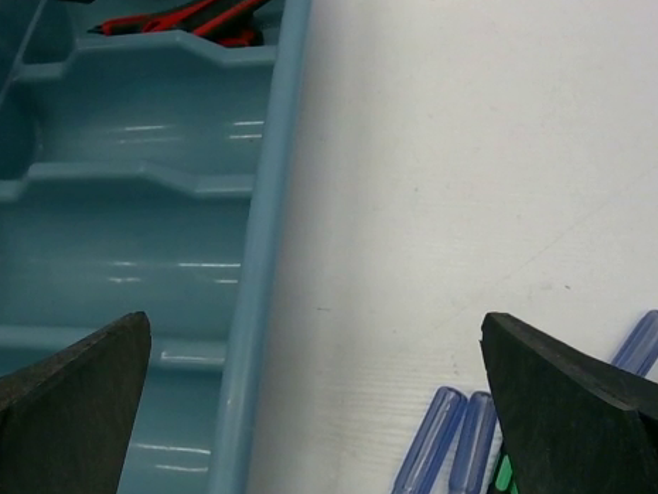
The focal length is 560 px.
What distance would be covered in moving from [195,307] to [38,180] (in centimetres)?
14.4

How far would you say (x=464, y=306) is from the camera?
37.1cm

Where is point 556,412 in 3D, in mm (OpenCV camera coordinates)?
(42, 31, 103)

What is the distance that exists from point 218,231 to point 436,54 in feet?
0.78

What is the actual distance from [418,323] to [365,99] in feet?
0.65

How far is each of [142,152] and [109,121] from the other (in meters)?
0.05

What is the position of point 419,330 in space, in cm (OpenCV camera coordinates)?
(6.0, 5.5, 36.9)

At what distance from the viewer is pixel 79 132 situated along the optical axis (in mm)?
482

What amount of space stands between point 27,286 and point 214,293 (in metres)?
0.15

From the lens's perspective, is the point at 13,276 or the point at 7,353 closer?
the point at 7,353

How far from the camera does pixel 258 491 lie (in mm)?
342

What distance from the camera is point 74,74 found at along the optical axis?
0.46 meters

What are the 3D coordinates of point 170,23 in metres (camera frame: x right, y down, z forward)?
(-0.134, -0.189, 0.463)

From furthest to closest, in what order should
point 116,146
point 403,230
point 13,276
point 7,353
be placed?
point 116,146
point 13,276
point 403,230
point 7,353

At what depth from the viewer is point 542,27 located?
1.522 feet

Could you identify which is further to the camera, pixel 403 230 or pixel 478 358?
pixel 403 230

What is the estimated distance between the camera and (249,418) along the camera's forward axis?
27.6 centimetres

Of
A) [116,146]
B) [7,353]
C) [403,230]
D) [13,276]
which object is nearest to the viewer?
[7,353]

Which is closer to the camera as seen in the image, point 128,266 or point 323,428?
point 323,428

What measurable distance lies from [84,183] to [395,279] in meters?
0.23

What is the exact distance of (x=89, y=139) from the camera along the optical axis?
47.9cm

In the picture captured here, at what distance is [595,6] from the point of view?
1.529 ft

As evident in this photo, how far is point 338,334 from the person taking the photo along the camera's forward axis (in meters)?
0.38
